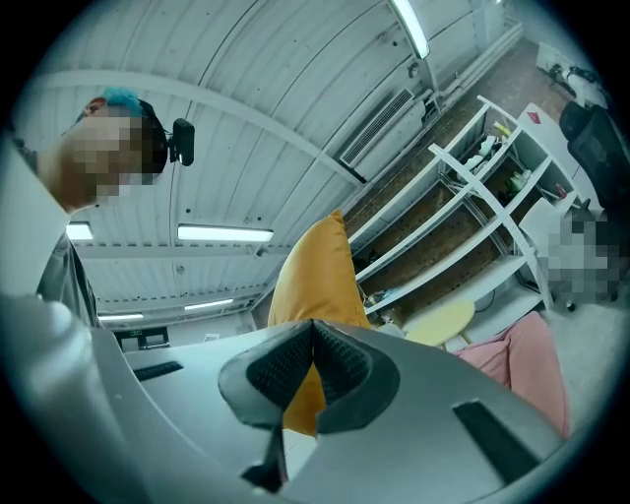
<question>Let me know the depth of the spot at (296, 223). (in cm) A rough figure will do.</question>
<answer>Roughly 294 centimetres.</answer>
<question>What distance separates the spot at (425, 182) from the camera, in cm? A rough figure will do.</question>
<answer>Roughly 152 centimetres.</answer>
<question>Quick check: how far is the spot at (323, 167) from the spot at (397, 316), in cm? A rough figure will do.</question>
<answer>Roughly 234 centimetres.</answer>
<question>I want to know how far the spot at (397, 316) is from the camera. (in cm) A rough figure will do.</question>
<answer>Roughly 171 centimetres.</answer>
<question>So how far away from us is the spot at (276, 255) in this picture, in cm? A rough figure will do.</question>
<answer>Roughly 318 centimetres.</answer>
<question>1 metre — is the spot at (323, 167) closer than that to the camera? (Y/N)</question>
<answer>N.</answer>
